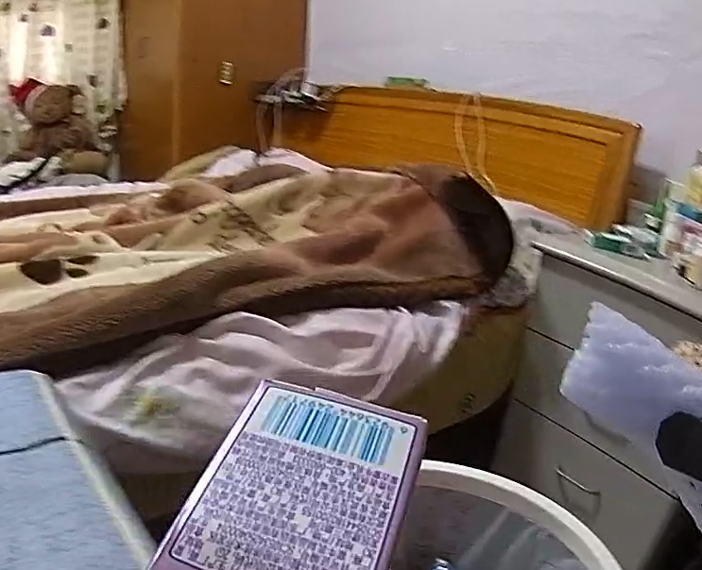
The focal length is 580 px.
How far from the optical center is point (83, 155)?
7.677ft

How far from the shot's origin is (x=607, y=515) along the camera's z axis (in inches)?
33.93

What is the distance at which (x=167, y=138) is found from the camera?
208.0 cm

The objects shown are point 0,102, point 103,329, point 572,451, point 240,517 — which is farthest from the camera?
point 0,102

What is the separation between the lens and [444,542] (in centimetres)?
38.5

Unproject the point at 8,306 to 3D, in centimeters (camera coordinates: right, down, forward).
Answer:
(-49.3, 0.8, 74.7)

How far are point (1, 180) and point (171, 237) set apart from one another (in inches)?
59.36

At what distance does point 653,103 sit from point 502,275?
68.0cm

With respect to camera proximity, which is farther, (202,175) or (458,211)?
(202,175)

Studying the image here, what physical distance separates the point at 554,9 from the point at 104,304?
134.5 cm

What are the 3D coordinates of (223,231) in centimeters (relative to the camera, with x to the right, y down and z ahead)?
(-23.5, -10.5, 107.9)

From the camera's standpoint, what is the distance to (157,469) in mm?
590

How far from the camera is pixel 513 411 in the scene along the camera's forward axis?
1.017 meters

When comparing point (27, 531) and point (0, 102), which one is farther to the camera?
point (0, 102)

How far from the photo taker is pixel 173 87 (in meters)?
1.985

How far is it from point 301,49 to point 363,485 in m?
2.347

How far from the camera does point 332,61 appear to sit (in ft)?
6.933

